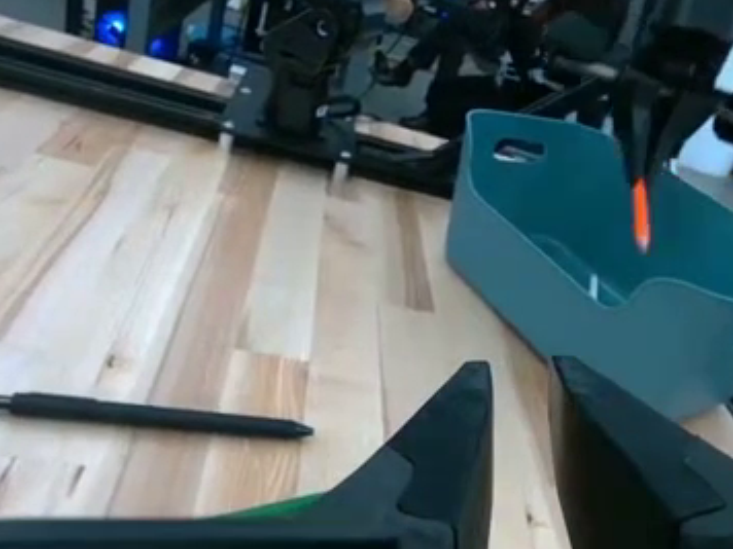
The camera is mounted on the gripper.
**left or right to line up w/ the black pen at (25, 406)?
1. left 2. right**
1.

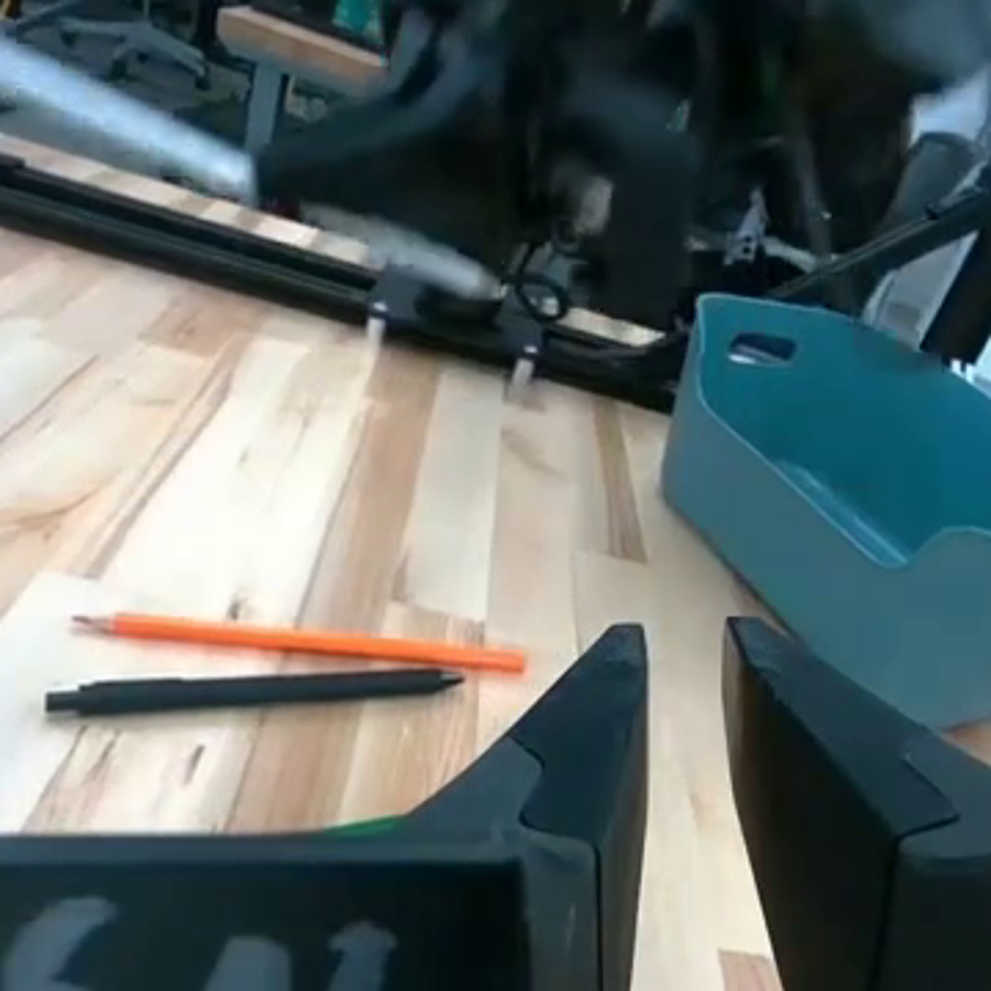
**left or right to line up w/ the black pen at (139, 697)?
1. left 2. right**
1.

